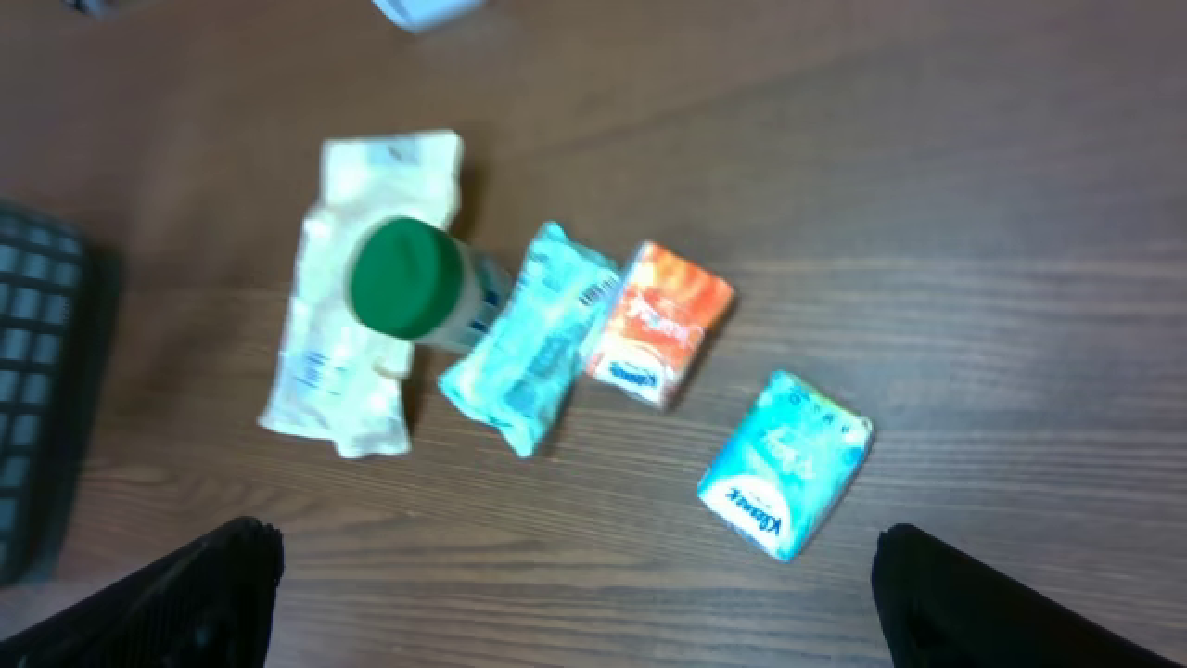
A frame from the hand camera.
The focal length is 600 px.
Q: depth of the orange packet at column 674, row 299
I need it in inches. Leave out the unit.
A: 12.0
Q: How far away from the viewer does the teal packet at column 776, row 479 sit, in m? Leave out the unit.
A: 0.276
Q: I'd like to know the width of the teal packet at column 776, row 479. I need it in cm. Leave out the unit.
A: 5.4
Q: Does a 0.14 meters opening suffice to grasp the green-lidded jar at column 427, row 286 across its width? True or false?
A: true
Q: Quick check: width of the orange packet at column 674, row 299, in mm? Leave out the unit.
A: 46
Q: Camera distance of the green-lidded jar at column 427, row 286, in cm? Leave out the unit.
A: 31.5
